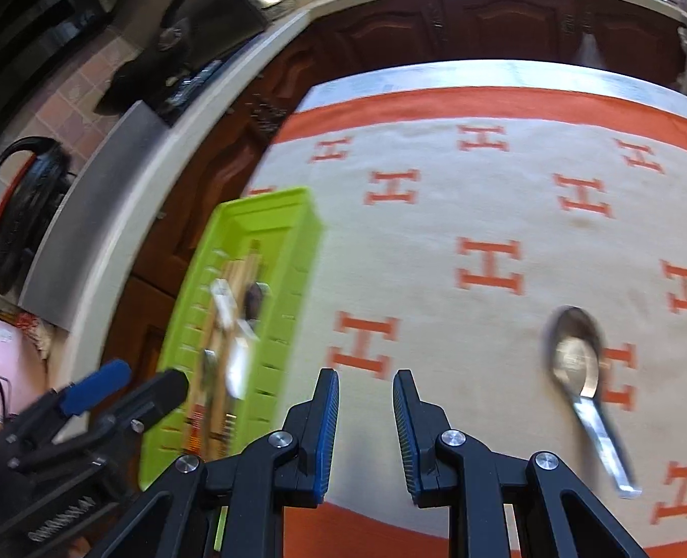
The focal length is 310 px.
Prompt: How much farther from the viewer is pixel (178, 168) than pixel (461, 299), in inches?
Response: 7.3

Prompt: what's the real distance pixel (562, 217) to pixel (365, 221)
Answer in inches.
Response: 6.7

Prompt: Pixel (562, 217) further away than pixel (365, 221)? (yes/no)
Response: No.

Prompt: What distance separates pixel (530, 111) from the camera, in inches?
Response: 10.2

Prompt: Tell me how far into the scene pixel (241, 265) sits, measured from the camera. Answer in inches.
Response: 11.9

